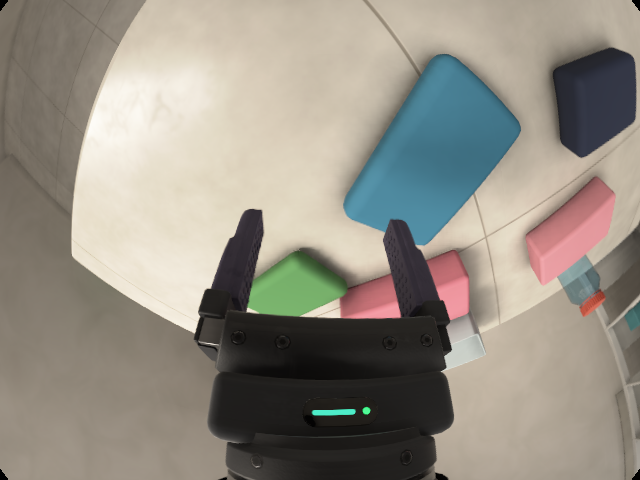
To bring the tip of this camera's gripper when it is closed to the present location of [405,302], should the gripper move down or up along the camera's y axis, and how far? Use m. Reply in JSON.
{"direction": "down", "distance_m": 0.036}

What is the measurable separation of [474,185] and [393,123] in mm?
106

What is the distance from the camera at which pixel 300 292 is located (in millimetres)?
335

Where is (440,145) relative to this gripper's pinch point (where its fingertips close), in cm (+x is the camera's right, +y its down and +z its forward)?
(10.1, -7.3, 4.5)

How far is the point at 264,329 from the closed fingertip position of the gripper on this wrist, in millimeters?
77

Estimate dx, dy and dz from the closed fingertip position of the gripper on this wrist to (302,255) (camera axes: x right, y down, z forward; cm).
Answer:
(-2.6, 2.8, 17.3)

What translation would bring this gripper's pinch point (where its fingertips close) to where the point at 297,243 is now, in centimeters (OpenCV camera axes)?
(-3.3, 1.3, 17.8)

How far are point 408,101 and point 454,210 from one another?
4.91 inches

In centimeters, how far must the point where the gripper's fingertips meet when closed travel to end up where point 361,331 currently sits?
7.3

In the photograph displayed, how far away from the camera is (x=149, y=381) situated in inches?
48.80

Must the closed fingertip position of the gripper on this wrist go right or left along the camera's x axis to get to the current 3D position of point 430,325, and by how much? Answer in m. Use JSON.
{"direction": "right", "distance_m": 0.033}

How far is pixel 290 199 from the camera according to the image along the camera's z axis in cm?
26.0

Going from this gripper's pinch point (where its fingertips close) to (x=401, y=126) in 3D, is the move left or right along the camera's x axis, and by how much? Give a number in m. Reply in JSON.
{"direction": "right", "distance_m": 0.064}

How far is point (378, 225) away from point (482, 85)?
172 mm

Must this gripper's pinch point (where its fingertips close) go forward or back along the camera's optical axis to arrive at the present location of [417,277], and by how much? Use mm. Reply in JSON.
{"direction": "back", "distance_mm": 34}

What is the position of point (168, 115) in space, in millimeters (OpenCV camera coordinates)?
(-153, -125, 182)

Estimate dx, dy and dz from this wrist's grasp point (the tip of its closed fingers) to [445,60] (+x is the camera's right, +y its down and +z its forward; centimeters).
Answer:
(9.4, -13.1, -0.2)

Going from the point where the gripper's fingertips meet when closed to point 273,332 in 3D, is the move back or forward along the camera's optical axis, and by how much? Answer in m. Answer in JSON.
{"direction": "back", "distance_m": 0.066}

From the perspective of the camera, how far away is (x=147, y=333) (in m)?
1.435

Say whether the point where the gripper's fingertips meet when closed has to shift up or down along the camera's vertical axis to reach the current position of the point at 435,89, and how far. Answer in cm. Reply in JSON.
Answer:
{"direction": "up", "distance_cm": 10.9}
